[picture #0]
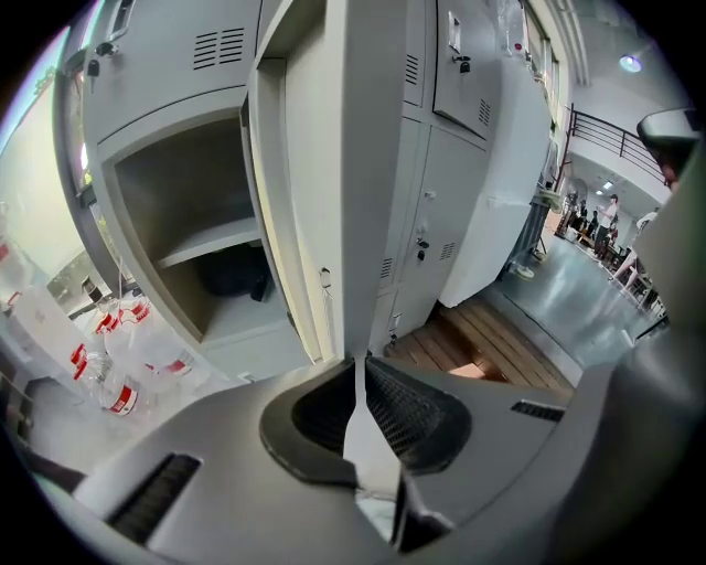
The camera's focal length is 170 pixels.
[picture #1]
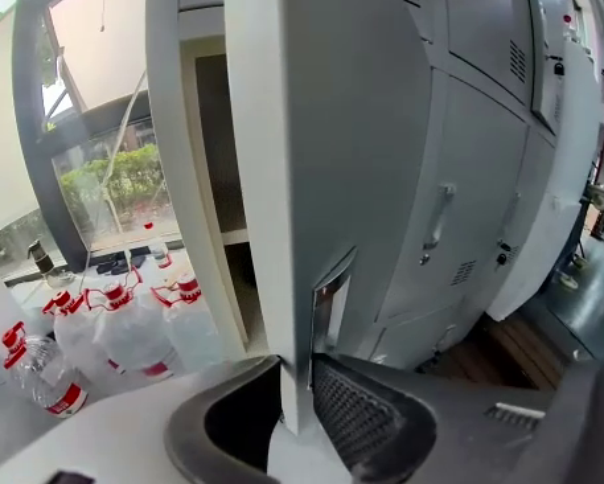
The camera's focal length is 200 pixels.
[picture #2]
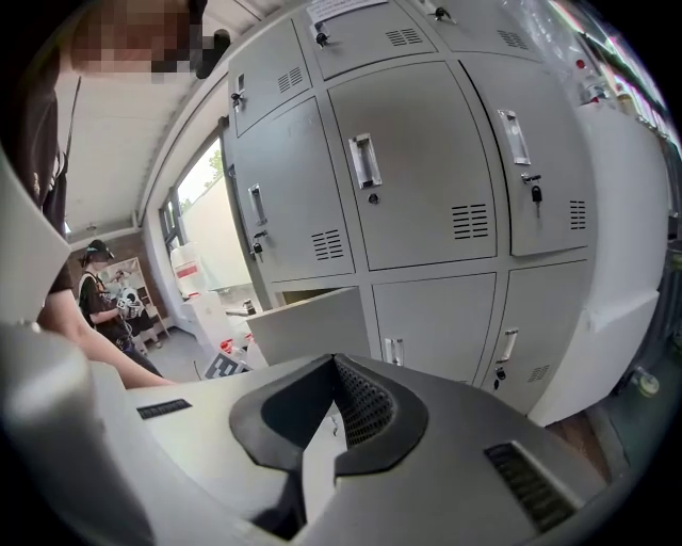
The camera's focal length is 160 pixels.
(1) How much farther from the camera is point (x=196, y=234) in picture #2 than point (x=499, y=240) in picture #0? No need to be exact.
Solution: 123 cm
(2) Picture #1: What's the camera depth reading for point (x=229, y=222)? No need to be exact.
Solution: 29 cm
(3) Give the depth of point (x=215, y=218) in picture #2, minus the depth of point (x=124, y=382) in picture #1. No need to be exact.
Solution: 106 cm
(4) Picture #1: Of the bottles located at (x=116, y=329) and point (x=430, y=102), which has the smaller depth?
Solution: point (x=430, y=102)
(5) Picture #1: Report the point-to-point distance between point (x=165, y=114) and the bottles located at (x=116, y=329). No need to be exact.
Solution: 68 cm
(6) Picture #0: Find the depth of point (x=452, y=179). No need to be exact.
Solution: 36 cm
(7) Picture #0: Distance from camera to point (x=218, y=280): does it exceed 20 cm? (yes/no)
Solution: yes
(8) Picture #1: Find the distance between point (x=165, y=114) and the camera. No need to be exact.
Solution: 14 cm
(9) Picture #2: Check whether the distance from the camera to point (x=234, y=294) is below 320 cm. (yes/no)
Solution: yes
